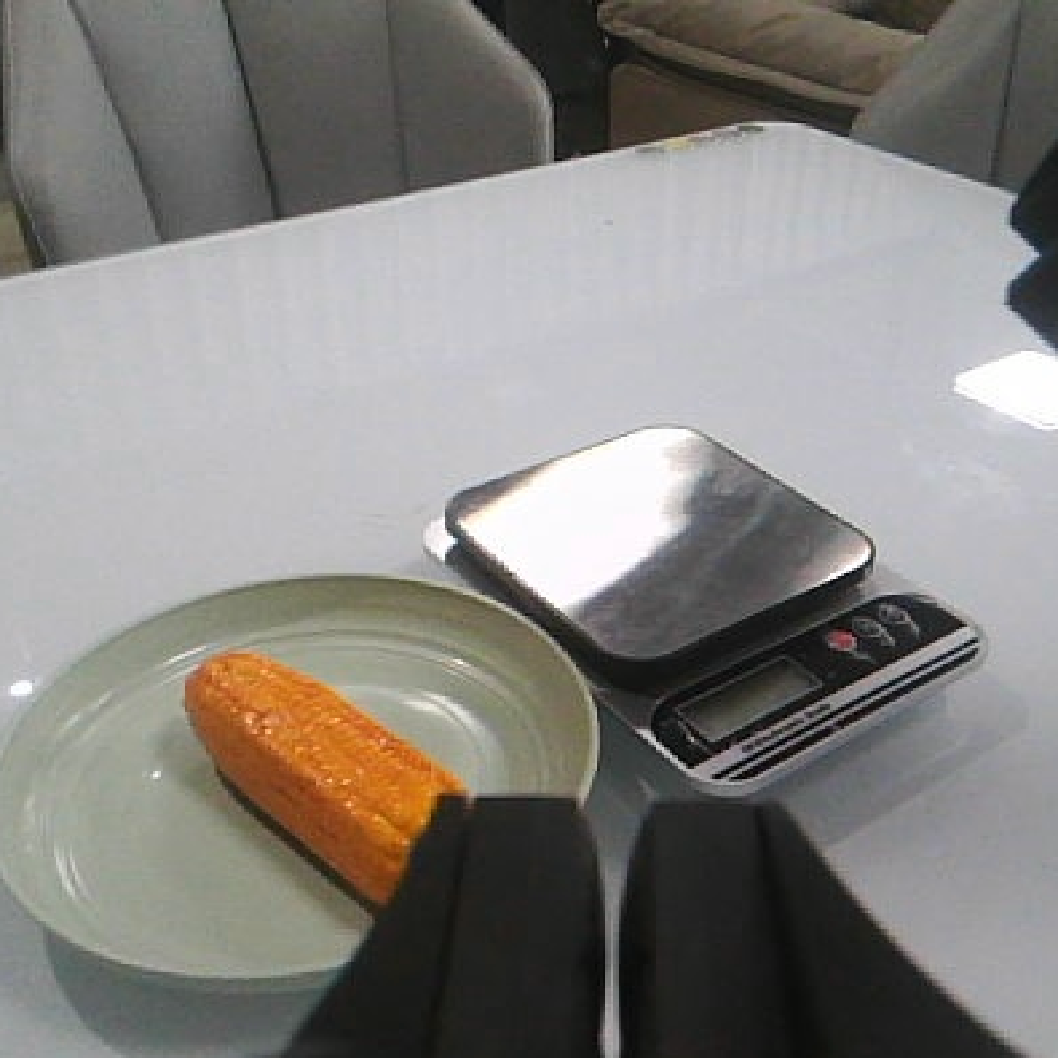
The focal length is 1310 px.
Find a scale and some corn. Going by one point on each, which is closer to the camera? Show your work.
Scale: pixel (729, 614), depth: about 49.0 cm
Corn: pixel (336, 778), depth: about 40.0 cm
Comparison: 40.0 < 49.0
Closer: corn
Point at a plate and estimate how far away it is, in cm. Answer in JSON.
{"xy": [121, 842], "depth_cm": 42.7}
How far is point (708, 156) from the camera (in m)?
1.09
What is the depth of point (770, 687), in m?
0.47
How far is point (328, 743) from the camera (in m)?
0.41
